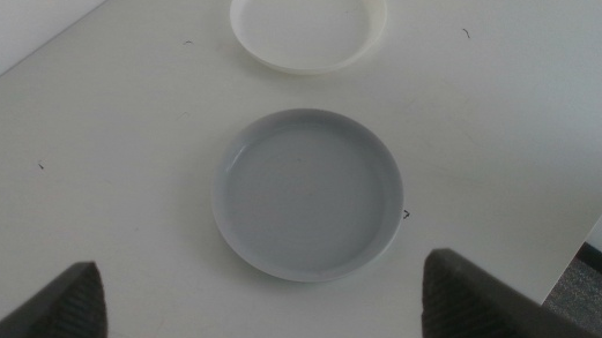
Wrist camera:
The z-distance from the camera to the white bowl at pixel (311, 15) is 678 mm.
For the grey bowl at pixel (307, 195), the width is 182 mm.
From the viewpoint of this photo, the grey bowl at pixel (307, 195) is 524 mm away.
